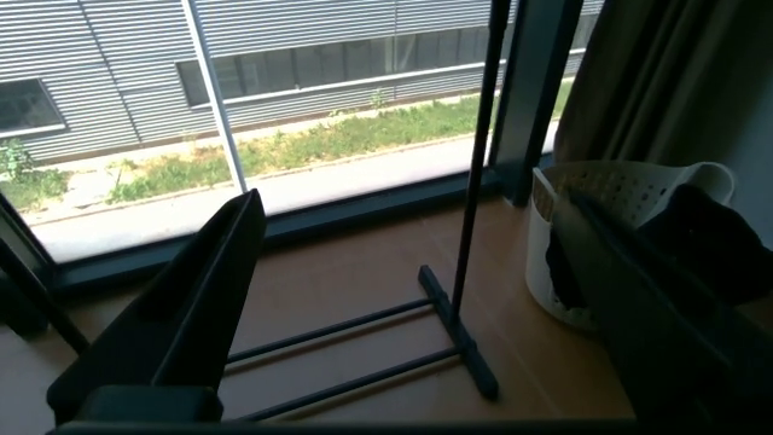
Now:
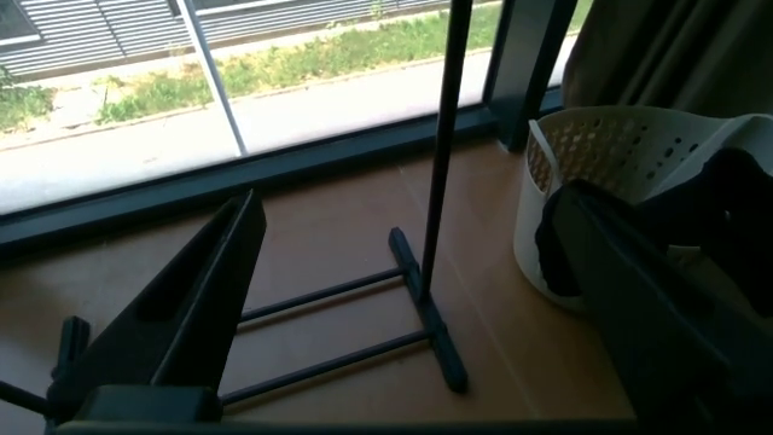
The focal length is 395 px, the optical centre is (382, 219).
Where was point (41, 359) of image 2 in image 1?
out of view
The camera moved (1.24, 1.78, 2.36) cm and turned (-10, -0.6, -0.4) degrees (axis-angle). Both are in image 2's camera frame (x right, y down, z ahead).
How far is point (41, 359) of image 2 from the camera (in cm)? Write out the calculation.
Same point in image 1: out of view, so can't triangulate
Estimated depth ≈ 66.1 cm
